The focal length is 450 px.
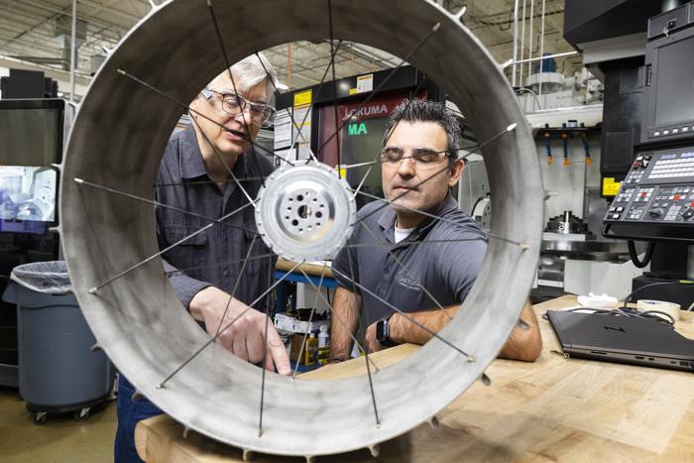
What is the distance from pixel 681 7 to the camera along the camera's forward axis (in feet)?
3.56

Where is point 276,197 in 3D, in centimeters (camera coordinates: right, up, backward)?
(-7, 3, -47)

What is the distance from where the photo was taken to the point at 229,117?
3.29ft

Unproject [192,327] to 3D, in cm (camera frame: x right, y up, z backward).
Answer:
(-20, -12, -58)

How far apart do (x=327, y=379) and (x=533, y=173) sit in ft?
1.26

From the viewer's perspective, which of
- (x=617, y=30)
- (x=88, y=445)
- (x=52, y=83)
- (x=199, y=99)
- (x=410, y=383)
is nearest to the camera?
(x=410, y=383)

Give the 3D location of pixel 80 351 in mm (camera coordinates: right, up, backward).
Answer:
(-1198, -540, -2029)

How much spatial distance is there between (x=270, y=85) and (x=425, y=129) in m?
0.40

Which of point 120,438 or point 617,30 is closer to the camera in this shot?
point 120,438

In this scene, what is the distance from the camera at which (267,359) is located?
648 mm

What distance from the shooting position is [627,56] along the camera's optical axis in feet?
4.90

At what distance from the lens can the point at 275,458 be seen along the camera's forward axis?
17.7 inches

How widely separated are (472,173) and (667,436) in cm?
201

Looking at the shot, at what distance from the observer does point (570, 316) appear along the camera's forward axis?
42.3 inches

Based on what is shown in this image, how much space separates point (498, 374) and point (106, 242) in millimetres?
602

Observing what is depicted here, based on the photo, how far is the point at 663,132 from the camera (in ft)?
3.71

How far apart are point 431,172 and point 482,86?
2.23 feet

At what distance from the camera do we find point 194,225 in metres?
1.04

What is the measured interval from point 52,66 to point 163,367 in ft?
25.5

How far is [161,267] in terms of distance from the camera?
0.59 meters

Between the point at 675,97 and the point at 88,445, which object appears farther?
the point at 88,445

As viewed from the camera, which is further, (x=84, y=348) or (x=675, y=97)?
(x=84, y=348)

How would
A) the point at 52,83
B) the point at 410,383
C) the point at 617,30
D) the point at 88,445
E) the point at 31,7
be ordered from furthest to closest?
the point at 31,7, the point at 52,83, the point at 88,445, the point at 617,30, the point at 410,383
